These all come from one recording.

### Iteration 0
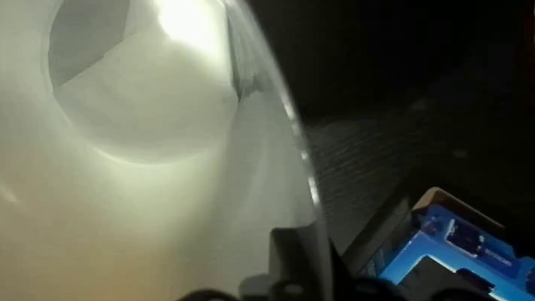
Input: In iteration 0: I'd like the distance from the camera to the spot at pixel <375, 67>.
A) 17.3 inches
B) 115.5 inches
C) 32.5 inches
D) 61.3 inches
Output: A

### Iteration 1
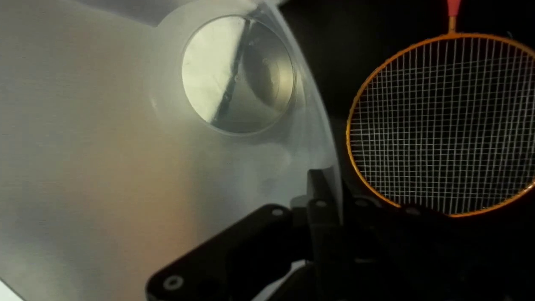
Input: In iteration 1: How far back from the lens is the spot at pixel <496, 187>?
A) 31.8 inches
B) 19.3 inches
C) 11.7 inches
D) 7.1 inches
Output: B
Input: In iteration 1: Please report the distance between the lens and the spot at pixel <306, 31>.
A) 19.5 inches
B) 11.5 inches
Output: A
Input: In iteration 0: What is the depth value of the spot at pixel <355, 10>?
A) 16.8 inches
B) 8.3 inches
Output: A
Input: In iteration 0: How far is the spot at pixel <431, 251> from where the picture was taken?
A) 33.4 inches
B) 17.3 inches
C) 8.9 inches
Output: B
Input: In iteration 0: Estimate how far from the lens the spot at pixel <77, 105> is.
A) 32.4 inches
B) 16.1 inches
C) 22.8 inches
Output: B
